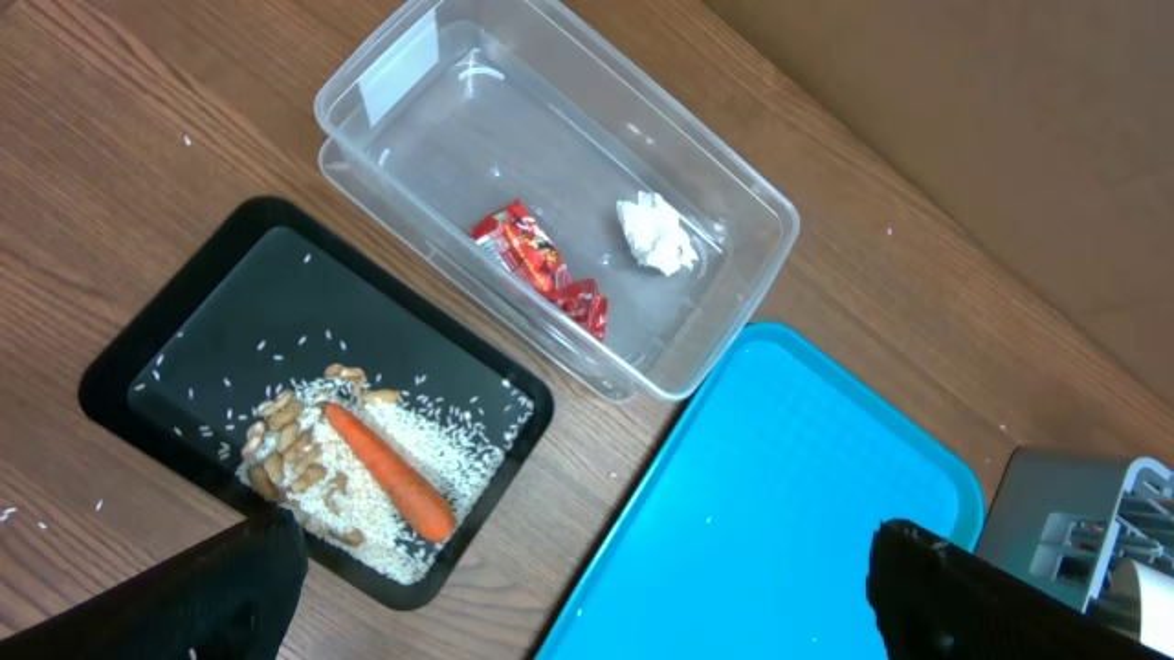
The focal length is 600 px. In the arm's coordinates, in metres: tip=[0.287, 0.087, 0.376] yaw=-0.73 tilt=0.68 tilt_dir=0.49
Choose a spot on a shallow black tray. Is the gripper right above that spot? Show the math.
Shallow black tray: pixel (239, 299)
Going straight down, the gripper lands at: (452, 457)
Gap right in the image ≈ -0.159 m
Gap up in the image ≈ 0.112 m
Image right, in the arm's axes = (cos(yaw), sin(yaw)) = (cos(-0.73), sin(-0.73)) = (0.745, -0.667)
Image up, in the arm's axes = (-sin(yaw), cos(yaw)) = (0.667, 0.745)
Move = gap right × image right + gap up × image up = -0.159 × (0.745, -0.667) + 0.112 × (0.667, 0.745) = (-0.044, 0.189) m
Goal = tip + move = (0.287, 0.087) + (-0.044, 0.189) = (0.243, 0.276) m
Length of the move = √((-0.044)² + 0.189²) = 0.194 m
Lined up (within 0.02 m)? 0.194 ≥ 0.02, so no
